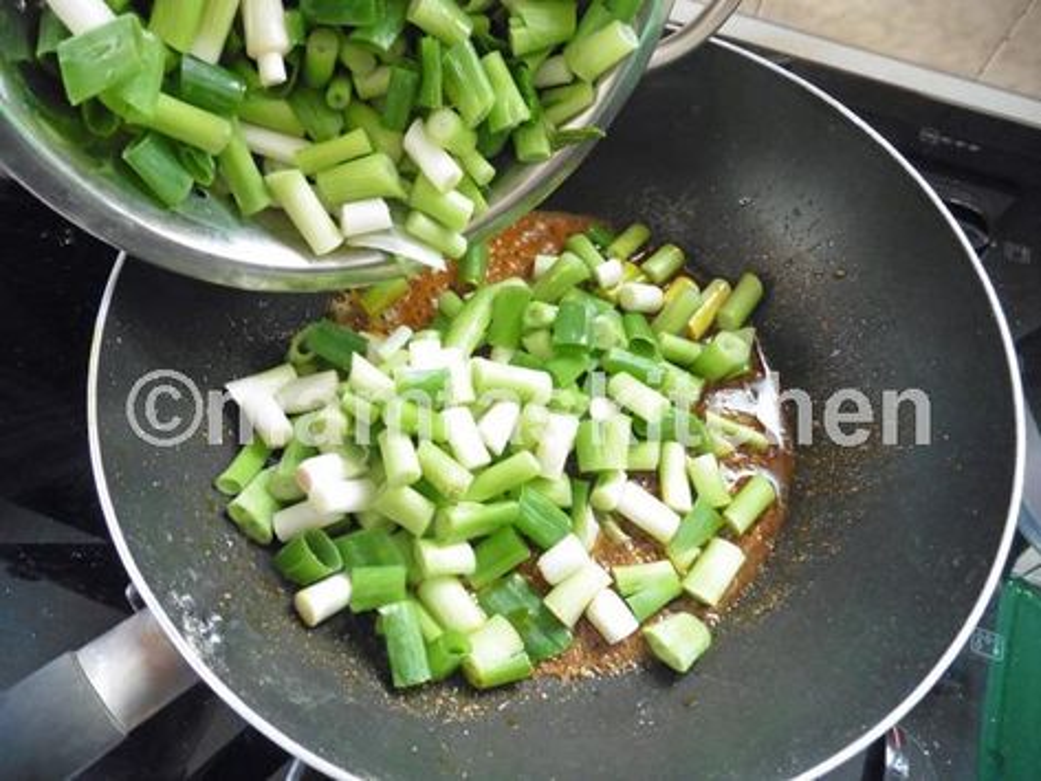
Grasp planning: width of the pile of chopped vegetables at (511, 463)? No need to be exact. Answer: 7 inches
